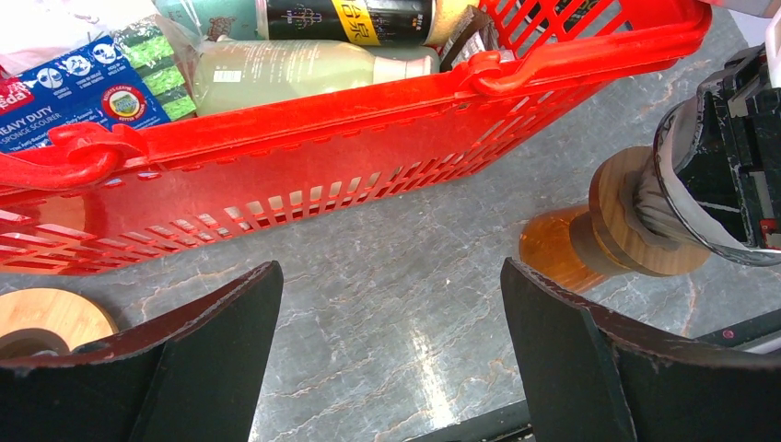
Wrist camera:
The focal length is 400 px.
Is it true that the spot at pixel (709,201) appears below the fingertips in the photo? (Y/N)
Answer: N.
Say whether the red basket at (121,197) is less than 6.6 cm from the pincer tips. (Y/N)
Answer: N.
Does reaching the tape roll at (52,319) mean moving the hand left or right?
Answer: left
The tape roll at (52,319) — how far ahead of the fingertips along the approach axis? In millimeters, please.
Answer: 52
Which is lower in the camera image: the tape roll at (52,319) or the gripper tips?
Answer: The tape roll at (52,319).
